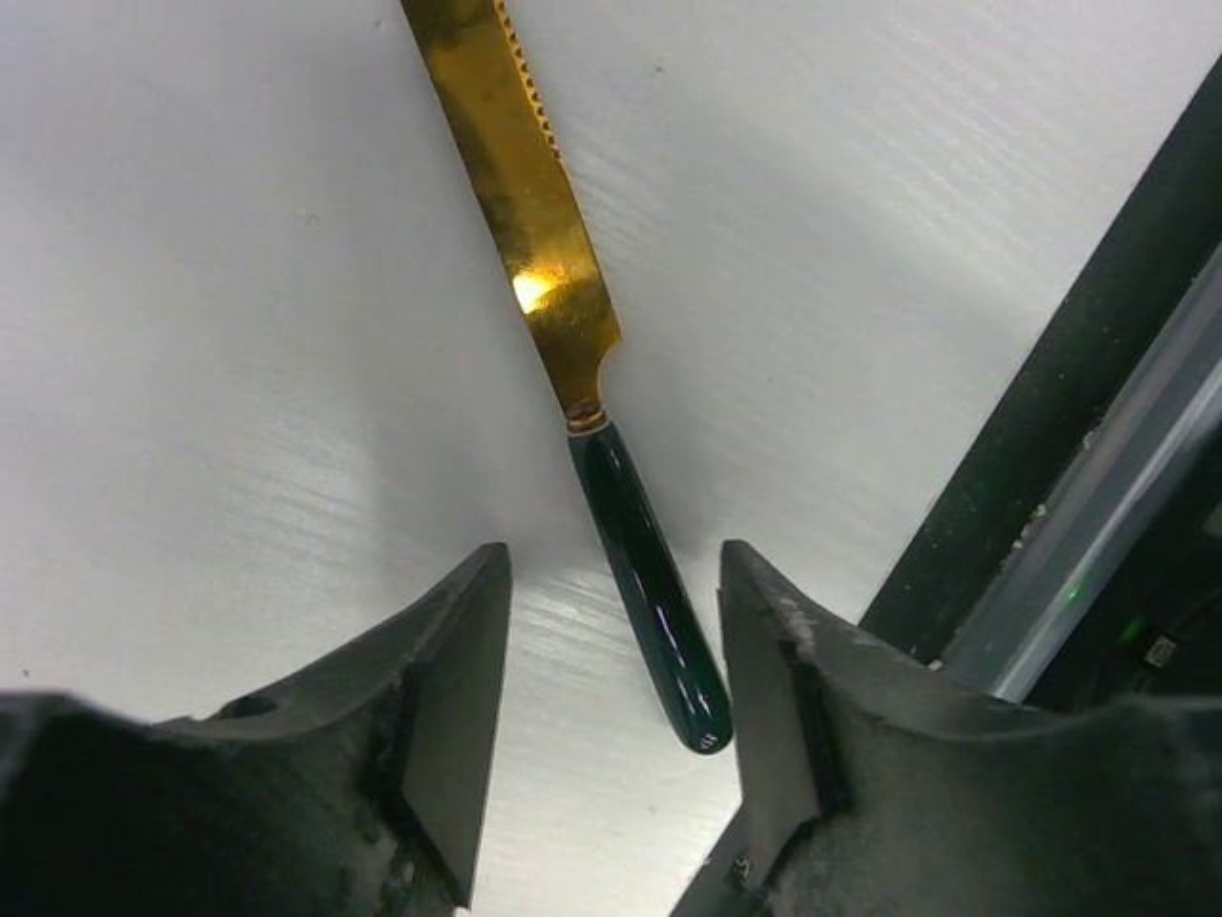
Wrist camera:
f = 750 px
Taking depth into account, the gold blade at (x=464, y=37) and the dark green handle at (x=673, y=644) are 0.11 m apart.
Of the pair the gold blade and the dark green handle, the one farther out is the dark green handle.
